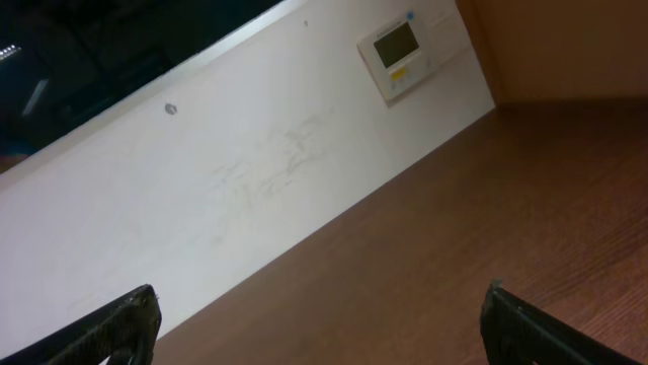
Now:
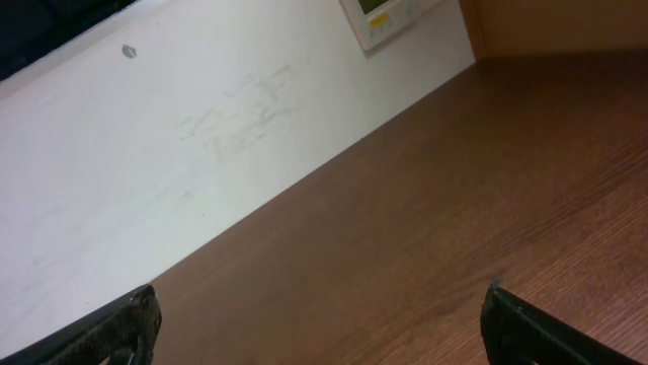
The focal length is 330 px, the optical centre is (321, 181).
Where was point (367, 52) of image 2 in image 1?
[388, 102]
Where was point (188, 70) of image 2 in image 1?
[222, 123]
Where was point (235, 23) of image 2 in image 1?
[265, 81]
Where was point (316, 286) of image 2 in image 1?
[346, 336]
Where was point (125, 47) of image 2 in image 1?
[167, 105]
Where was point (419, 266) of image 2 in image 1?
[450, 318]
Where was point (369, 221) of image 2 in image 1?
[396, 269]
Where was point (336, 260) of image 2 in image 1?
[365, 309]
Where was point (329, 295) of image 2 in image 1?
[359, 346]
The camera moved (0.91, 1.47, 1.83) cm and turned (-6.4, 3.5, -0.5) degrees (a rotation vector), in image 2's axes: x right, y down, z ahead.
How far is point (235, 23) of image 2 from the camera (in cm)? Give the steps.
In image 1: (265, 81)
Lens distortion: small
Without the rotation = (265, 81) rotated by (6.4, -3.5, 0.5) degrees = (242, 37)
Parallax in y = 37 - 23 = 14 px
Pixels from centre = 37 - 181 = -144 px
Depth = (focal length * move down - pixels from centre * move ahead) / parallax = (330 * 1.47 - (-144) * 1.83) / 14 = (485.1 - (-263.52)) / 14 = 748.62 / 14 = 53.5 cm
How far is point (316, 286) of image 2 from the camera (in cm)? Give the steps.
In image 1: (346, 336)
Lens distortion: small
Without the rotation = (346, 336) rotated by (6.4, -3.5, 0.5) degrees = (324, 293)
Parallax in x = 324 - 316 = 8 px, too small to triangulate
Depth by eye ≈ 37.4 cm
